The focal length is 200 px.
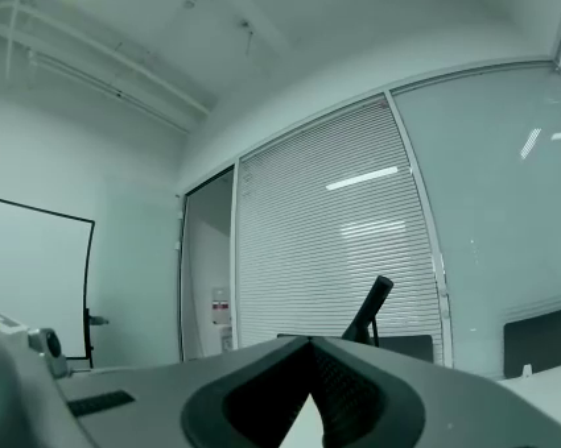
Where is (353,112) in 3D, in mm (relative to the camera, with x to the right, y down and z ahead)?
(438, -725, 1143)

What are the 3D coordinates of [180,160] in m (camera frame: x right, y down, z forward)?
(-1.271, -0.809, 2.424)

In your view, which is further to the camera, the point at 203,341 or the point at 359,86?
the point at 203,341

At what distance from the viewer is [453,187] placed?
27.77 inches

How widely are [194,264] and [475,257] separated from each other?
2486 mm

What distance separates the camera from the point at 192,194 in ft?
7.201

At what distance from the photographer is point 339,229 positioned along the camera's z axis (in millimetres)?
1011

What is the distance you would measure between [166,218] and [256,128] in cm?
129.7

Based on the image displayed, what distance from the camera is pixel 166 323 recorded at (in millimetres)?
1720

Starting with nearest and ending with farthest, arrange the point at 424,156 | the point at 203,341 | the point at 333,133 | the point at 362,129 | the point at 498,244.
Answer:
the point at 498,244
the point at 424,156
the point at 362,129
the point at 333,133
the point at 203,341

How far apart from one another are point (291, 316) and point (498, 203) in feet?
3.935

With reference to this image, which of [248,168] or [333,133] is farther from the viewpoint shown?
[248,168]

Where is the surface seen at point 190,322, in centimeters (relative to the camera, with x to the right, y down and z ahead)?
(-101.0, 104.1, 198.2)

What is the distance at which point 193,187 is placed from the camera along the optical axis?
2.071m

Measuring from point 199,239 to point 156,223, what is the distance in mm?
515

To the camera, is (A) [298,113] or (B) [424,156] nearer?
(B) [424,156]

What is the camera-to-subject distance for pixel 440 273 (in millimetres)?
659

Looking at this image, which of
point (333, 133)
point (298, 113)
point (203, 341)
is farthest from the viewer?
point (203, 341)

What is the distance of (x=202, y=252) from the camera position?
7.503 feet

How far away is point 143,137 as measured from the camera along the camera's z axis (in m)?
2.094

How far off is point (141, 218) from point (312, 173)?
1.722 metres

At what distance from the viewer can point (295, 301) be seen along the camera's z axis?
3.505 ft

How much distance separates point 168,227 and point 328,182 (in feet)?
5.684
